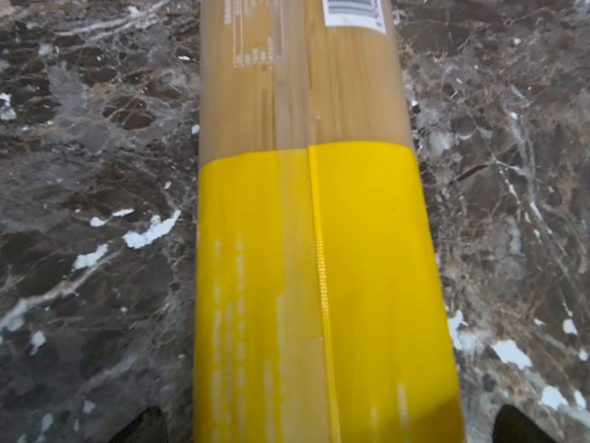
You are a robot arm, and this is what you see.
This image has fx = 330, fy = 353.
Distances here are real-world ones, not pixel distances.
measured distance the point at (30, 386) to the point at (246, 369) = 0.08 m
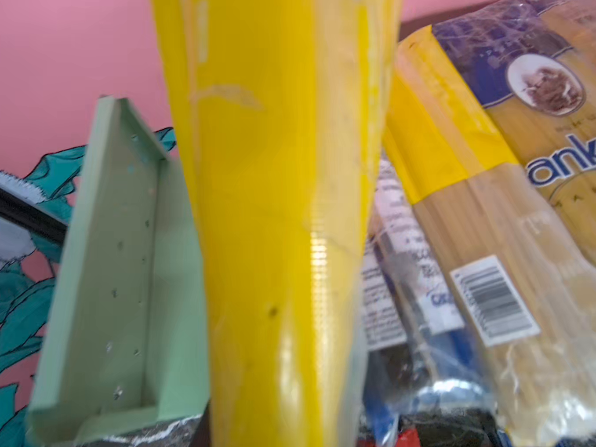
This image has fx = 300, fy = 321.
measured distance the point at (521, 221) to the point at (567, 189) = 0.05 m
